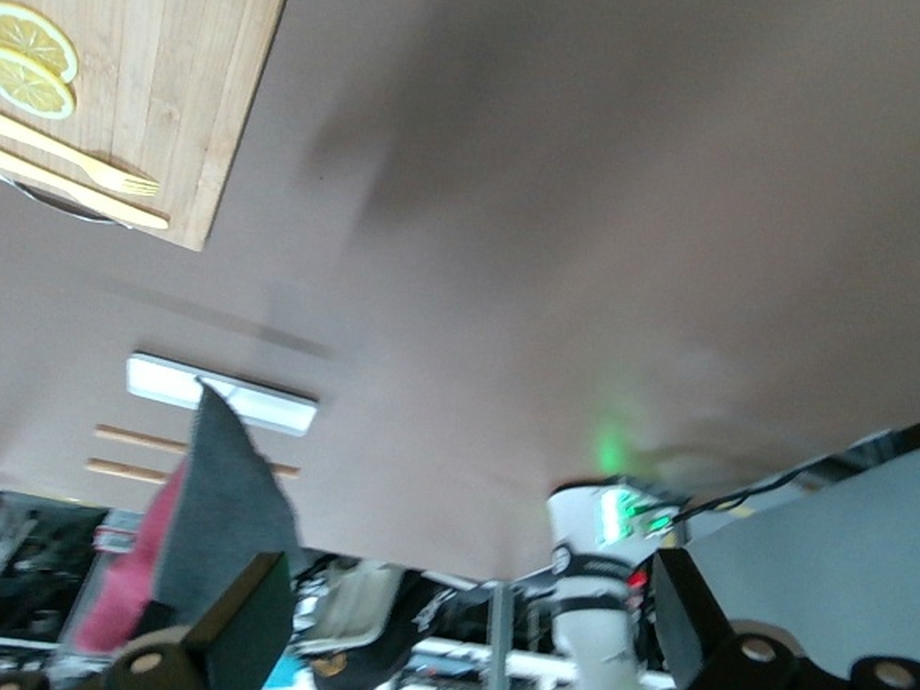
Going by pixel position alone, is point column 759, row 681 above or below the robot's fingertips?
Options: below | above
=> below
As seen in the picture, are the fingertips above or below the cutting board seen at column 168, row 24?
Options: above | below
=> below
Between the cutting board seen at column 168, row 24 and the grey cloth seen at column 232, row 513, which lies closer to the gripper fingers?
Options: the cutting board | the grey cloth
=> the grey cloth
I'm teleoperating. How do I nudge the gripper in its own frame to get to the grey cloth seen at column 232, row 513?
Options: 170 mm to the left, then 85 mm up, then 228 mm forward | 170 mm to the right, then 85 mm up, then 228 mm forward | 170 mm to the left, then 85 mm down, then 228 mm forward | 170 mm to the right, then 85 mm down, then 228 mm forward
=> 170 mm to the left, then 85 mm down, then 228 mm forward
